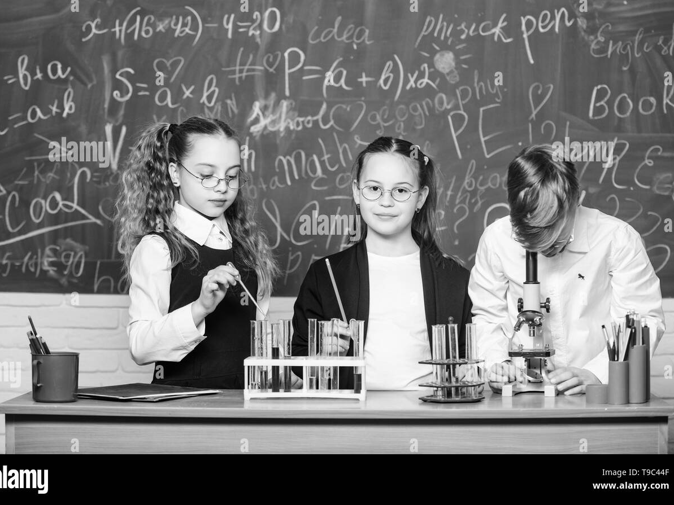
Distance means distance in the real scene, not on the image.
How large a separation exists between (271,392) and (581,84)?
2.20m

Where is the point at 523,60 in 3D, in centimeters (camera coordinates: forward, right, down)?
(352, 80, -83)

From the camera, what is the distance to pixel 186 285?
2506 millimetres

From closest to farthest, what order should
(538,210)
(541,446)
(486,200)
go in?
(541,446), (538,210), (486,200)

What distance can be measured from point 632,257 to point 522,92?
135 centimetres

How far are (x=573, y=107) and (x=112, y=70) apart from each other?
1.99m

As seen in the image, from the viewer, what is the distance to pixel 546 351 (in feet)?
6.83

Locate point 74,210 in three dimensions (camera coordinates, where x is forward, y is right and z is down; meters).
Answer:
(3.52, -1.13, -0.18)

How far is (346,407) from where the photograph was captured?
189 cm

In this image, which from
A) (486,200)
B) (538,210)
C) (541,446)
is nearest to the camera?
(541,446)

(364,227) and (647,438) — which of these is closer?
(647,438)

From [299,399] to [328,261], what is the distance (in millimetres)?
549

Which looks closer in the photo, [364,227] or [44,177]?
[364,227]

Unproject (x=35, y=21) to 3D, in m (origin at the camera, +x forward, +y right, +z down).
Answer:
(3.56, -1.31, -1.01)

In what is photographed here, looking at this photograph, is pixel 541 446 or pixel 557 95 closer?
pixel 541 446

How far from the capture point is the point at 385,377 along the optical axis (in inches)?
94.2

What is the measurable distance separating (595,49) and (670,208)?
751 millimetres

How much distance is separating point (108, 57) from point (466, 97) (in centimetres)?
156

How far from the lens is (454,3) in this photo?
3.52 metres

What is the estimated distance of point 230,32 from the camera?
353 centimetres

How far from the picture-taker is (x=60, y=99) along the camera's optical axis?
3544 millimetres

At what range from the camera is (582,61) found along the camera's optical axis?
3523 mm

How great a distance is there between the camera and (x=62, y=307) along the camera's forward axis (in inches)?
139
